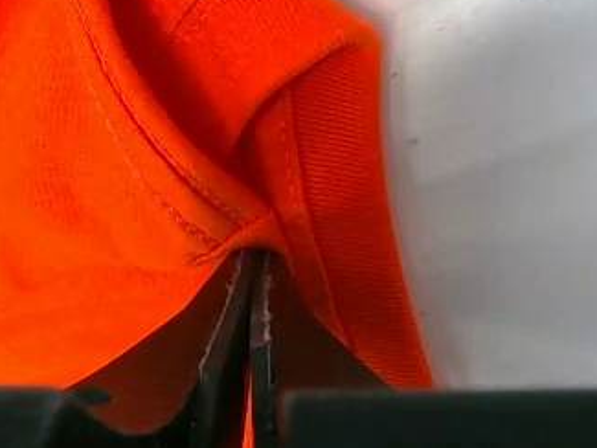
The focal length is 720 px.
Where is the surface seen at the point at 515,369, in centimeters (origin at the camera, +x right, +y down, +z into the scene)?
(4.2, 2.8, 14.1)

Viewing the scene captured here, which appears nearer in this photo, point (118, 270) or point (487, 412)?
point (487, 412)

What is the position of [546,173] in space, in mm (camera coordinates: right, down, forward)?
(42, -9, 122)

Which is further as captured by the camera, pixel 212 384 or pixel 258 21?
pixel 258 21

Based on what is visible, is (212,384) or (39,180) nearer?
(212,384)

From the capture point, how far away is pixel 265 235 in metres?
0.14

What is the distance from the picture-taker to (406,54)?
4.78 inches

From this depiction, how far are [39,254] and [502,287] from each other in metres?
0.10

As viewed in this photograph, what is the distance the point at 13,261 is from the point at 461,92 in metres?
0.11

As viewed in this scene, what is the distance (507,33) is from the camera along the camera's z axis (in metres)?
0.11

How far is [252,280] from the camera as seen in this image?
127mm

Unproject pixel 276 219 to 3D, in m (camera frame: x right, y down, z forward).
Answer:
(-0.004, -0.001, 0.138)

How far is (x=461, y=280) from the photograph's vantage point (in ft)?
0.45

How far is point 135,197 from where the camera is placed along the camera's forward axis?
146mm

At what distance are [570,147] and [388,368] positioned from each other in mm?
56

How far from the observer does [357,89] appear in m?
0.12

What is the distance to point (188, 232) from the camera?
0.14 metres

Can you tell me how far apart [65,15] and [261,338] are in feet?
0.23

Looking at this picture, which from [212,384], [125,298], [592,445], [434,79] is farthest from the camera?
[125,298]

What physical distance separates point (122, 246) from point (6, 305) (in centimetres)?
4.5

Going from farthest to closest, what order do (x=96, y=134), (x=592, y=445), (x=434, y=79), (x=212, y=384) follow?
(x=96, y=134), (x=434, y=79), (x=212, y=384), (x=592, y=445)

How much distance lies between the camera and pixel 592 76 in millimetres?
112

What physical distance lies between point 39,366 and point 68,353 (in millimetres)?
13
